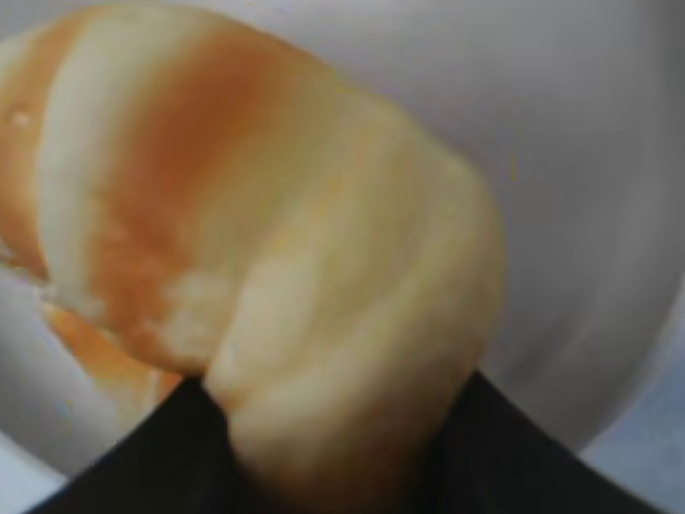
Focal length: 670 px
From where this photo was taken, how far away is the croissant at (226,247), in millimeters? 75
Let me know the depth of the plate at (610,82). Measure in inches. 5.9
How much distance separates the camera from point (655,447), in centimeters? 18.1
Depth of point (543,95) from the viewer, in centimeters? 15.3
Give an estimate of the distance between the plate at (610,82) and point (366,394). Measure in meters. 0.108
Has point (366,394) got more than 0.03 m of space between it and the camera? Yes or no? Yes
